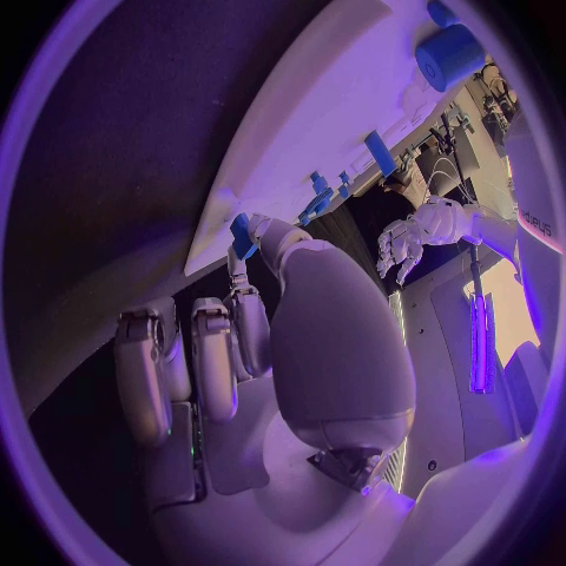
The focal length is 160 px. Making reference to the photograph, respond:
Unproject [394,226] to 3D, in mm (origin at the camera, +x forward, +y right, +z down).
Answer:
(345, 306, -119)

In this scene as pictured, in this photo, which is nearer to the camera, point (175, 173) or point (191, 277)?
point (175, 173)

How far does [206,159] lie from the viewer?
0.069 m

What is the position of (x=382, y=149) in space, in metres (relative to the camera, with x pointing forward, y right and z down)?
(0.111, 0.099, -0.102)

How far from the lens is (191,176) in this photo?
71 mm

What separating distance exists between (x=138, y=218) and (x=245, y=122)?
2.65 inches

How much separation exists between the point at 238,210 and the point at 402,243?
0.409 m

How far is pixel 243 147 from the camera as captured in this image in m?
0.066

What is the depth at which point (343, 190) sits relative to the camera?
31.8cm

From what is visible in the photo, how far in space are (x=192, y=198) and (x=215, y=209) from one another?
0.017 meters

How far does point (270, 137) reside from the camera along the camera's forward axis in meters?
0.060

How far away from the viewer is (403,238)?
1.087 feet

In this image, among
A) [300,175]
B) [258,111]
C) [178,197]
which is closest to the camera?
[258,111]

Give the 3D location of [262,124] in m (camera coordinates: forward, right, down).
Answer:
(0.057, -0.007, -0.056)

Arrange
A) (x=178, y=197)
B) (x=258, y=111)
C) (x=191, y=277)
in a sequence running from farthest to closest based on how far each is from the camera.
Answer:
(x=191, y=277), (x=178, y=197), (x=258, y=111)

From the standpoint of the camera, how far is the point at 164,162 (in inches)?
2.02

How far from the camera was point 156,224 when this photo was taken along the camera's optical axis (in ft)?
0.254

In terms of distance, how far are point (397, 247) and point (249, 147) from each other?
424 millimetres

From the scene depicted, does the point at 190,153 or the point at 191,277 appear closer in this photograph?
the point at 190,153

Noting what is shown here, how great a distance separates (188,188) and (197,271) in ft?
0.458

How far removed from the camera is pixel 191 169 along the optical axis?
6.7cm

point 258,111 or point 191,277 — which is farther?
point 191,277

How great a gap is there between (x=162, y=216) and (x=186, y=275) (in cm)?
10.3
